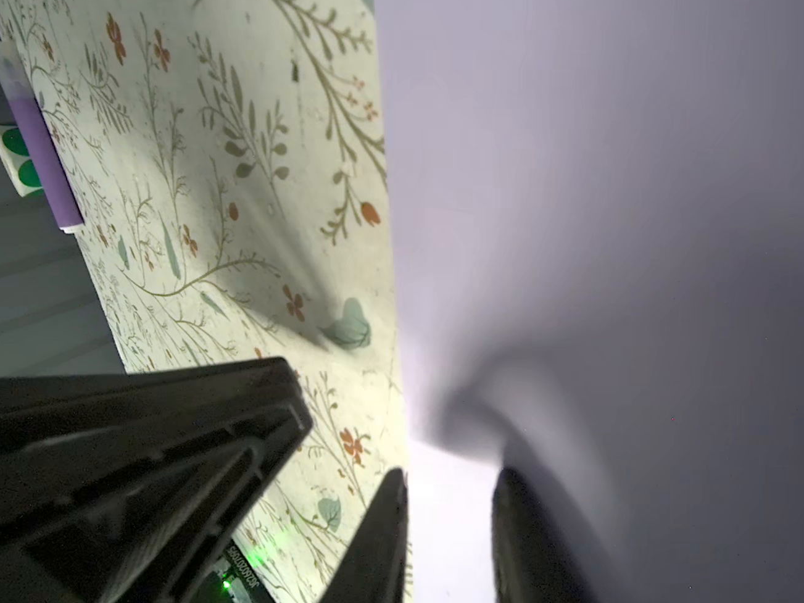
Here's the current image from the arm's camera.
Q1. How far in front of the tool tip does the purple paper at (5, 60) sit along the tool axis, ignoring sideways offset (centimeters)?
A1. 25.3

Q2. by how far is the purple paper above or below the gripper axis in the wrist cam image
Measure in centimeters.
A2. up by 7.3

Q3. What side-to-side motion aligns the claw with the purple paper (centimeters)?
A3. left by 31.9

